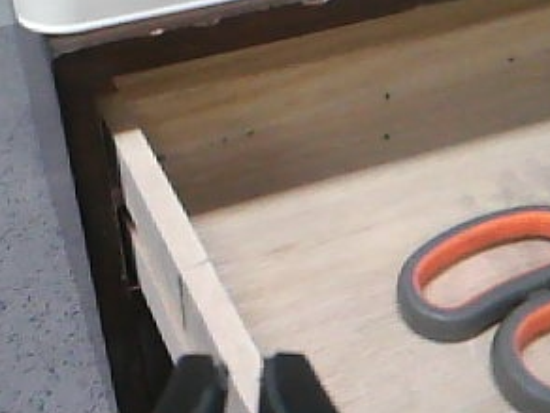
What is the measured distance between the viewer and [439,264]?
310 mm

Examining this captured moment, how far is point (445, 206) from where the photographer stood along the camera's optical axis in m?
0.34

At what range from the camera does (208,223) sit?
33.3 centimetres

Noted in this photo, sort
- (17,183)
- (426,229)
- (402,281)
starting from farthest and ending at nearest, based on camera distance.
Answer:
(17,183) > (426,229) > (402,281)

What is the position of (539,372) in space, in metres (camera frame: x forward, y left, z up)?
(0.278, -0.077, -0.048)

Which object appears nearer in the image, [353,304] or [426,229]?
[353,304]

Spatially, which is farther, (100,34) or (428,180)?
(428,180)

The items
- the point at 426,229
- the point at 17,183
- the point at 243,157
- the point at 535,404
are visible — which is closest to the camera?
the point at 535,404

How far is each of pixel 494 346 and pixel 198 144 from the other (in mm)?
139

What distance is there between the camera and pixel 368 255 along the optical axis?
1.051ft

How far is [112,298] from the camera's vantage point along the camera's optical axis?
32.0 cm

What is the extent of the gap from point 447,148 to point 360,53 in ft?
0.17

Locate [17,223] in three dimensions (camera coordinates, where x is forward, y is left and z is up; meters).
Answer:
(0.552, 0.154, -0.010)

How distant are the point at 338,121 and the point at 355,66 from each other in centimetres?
2.3

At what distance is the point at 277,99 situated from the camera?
36.8 cm

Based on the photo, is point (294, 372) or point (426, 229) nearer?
point (294, 372)

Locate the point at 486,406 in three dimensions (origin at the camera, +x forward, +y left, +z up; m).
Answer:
(0.271, -0.060, -0.057)

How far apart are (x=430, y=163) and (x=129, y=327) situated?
0.13m

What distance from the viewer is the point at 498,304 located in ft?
0.96

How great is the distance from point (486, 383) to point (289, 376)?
18.6cm

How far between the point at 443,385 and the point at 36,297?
0.28 meters

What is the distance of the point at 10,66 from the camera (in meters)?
0.72

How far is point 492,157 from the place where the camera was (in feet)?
1.18
